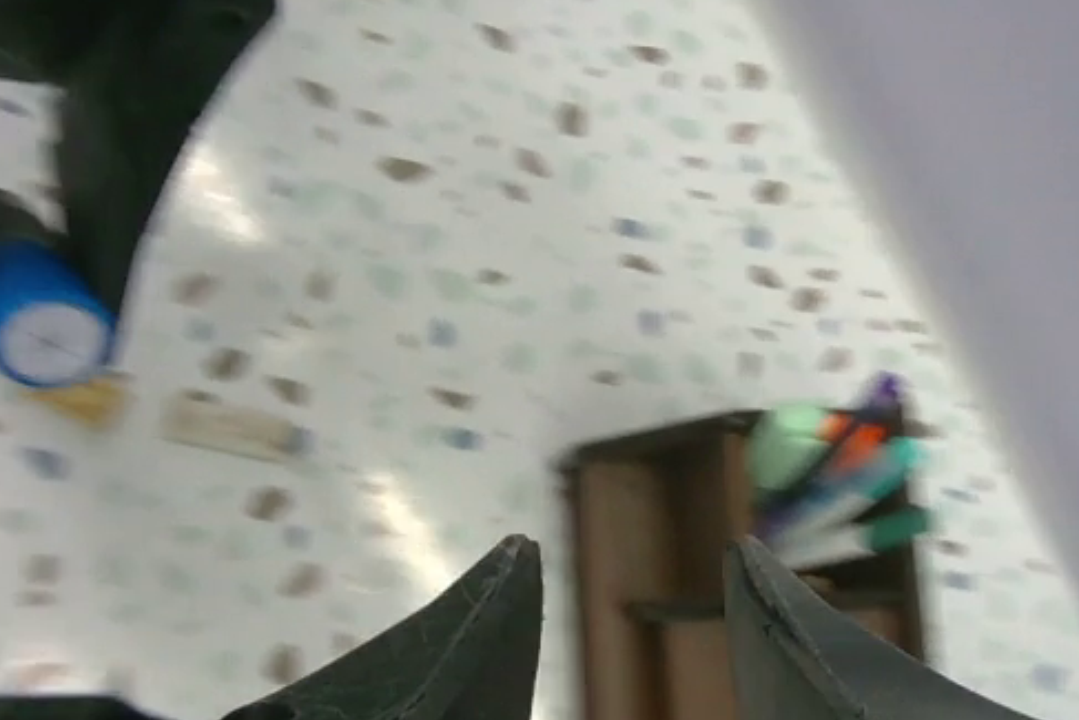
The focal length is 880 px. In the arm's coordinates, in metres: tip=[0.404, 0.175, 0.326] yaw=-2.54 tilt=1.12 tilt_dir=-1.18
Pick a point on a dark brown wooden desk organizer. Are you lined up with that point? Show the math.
Dark brown wooden desk organizer: pixel (661, 501)
Spot straight below the gripper: (394, 600)
Gap right in the picture ≈ 0.120 m
Gap up in the picture ≈ 0.048 m
Picture right, in the arm's axes = (cos(yaw), sin(yaw)) = (cos(-2.54), sin(-2.54)) = (-0.824, -0.566)
Picture up, in the arm's axes = (-sin(yaw), cos(yaw)) = (0.566, -0.824)
Move = gap right * picture right + gap up * picture up = 0.120 * (-0.824, -0.566) + 0.048 * (0.566, -0.824) = (-0.072, -0.107) m
New position = tip + move = (0.404, 0.175) + (-0.072, -0.107) = (0.332, 0.068) m
Distance to move = sqrt((-0.072)^2 + (-0.107)^2) = 0.129 m
Lined up (within 0.02 m)? 0.129 >= 0.02, so no
